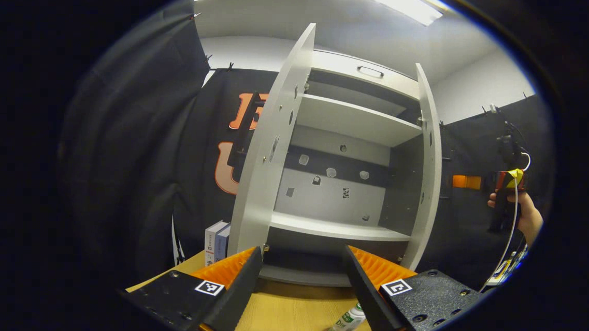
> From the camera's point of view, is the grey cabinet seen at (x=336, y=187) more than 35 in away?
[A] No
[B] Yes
[A]
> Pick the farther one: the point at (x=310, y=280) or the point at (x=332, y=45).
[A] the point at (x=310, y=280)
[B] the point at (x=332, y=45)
[B]
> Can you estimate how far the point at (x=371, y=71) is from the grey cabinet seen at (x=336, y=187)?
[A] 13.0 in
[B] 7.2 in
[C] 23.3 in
[C]
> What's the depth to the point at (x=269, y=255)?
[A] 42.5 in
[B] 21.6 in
[B]
